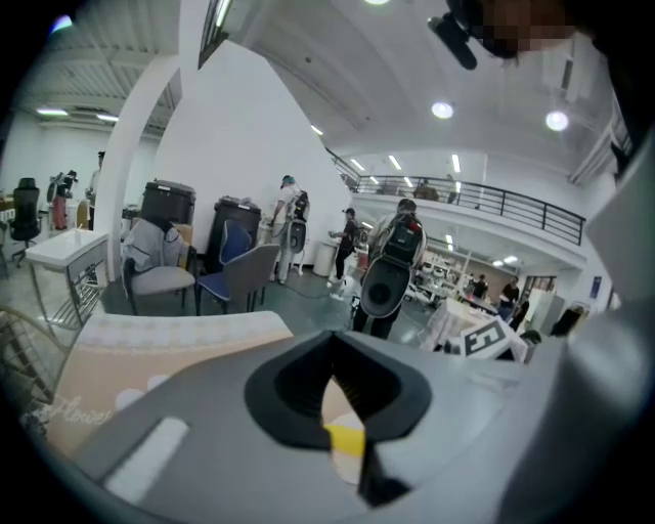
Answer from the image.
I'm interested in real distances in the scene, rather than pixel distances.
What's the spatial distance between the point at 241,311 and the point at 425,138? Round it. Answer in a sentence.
The point at 241,311 and the point at 425,138 sit about 7.7 m from each other.

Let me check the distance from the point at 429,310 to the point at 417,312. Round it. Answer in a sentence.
The point at 429,310 and the point at 417,312 are 0.7 m apart.

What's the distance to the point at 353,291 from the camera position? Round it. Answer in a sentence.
The point at 353,291 sits 3.1 m from the camera.

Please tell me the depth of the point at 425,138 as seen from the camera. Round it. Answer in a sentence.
Judging by eye, the point at 425,138 is 4.6 m from the camera.

